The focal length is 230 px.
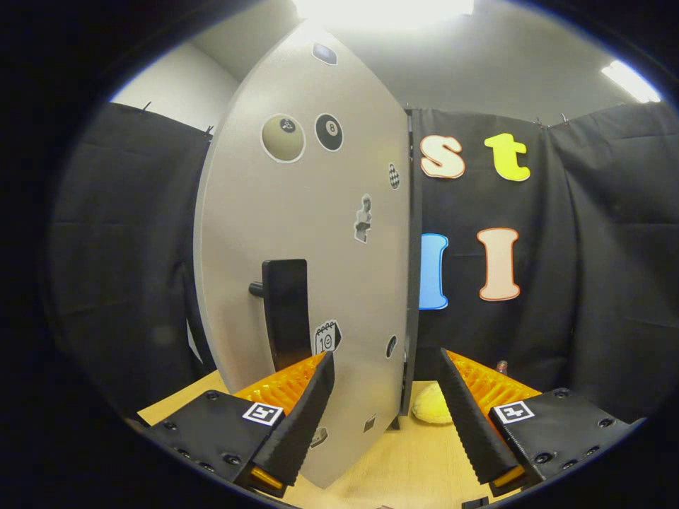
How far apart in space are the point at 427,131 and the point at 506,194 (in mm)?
452

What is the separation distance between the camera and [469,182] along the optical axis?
2.449 feet

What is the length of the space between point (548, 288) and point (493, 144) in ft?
2.341

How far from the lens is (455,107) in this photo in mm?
766

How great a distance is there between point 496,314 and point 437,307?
24.1 centimetres

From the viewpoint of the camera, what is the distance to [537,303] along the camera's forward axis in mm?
619

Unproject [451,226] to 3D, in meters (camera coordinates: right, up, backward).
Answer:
(0.404, 0.122, -0.772)

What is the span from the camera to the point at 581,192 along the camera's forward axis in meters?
0.487

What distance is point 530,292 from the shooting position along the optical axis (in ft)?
2.094

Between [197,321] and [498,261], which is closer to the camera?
[498,261]

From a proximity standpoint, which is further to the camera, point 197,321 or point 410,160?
point 197,321

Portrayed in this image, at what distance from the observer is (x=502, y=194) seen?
0.695 meters

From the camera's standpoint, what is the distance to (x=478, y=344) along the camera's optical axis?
2.348 ft

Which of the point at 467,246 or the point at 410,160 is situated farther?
the point at 467,246

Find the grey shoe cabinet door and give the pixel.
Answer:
(298,233)

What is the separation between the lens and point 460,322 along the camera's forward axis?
747 mm

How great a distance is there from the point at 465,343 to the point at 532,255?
477 millimetres

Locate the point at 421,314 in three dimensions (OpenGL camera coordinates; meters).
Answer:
(0.298, -0.258, -0.800)

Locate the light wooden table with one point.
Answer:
(397, 459)
